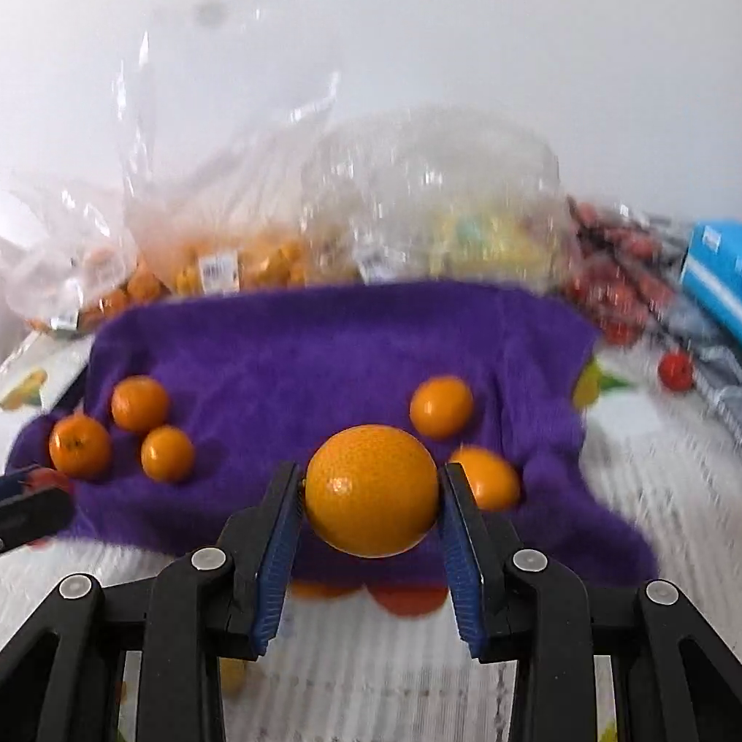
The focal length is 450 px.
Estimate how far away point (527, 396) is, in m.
0.219
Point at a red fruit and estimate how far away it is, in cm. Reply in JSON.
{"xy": [675, 369], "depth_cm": 24.0}
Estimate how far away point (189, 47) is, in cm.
25.5
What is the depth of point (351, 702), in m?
0.144
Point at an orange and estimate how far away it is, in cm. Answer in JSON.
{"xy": [370, 484], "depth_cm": 10.0}
